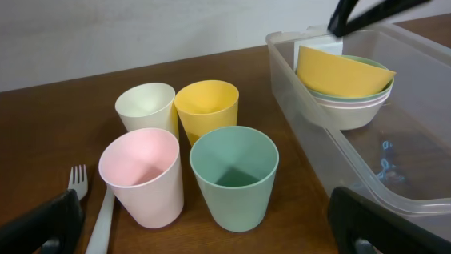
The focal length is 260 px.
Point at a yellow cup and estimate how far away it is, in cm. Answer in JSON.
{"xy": [208, 98], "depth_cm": 34.6}
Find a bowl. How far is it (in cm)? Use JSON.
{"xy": [341, 77], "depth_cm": 30.0}
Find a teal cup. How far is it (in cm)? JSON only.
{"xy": [234, 152], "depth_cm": 26.8}
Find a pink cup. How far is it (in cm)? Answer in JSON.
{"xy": [140, 172], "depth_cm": 28.7}
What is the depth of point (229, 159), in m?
0.274
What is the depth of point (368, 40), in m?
0.411
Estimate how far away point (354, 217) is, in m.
0.080
